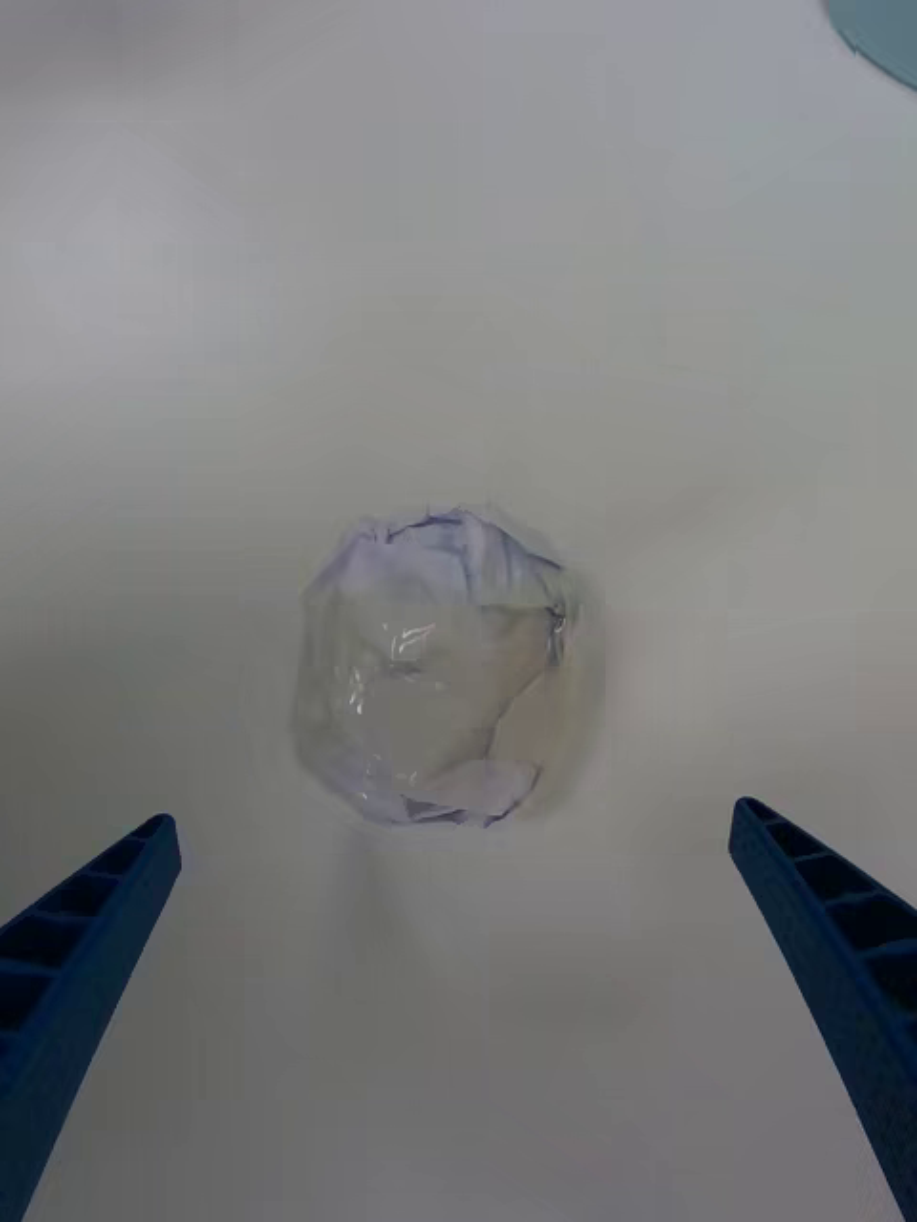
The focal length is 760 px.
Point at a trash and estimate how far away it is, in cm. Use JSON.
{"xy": [436, 671], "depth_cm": 15.7}
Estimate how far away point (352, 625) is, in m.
0.161
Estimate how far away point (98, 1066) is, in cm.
20.4
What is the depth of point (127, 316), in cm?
26.6
